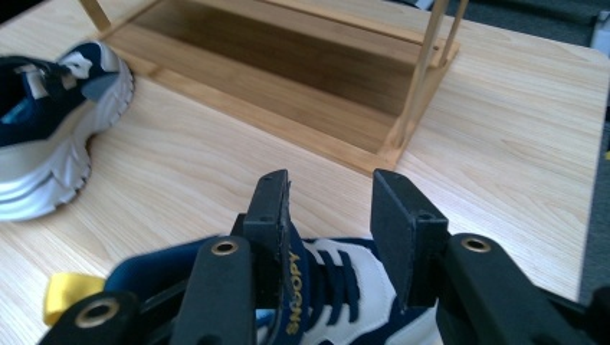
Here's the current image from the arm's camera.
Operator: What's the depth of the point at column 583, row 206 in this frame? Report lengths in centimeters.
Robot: 26.7 cm.
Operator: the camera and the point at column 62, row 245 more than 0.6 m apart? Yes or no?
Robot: No.
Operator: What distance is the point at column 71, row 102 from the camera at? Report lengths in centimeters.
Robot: 31.0 cm.
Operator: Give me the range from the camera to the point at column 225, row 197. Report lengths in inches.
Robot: 11.7 in.
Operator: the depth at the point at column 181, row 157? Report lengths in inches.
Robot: 12.9 in.
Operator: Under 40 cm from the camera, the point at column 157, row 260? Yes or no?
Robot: Yes.
